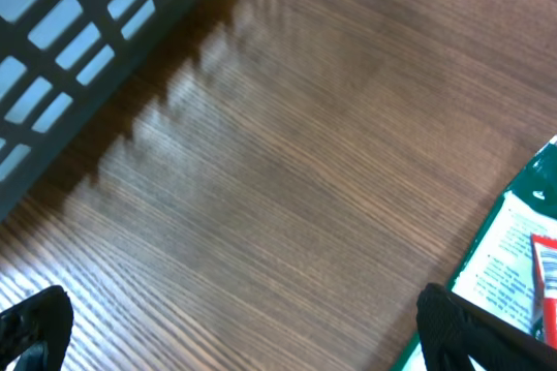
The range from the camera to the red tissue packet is 20.1 cm.
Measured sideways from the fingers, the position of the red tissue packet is 18.6 cm right.
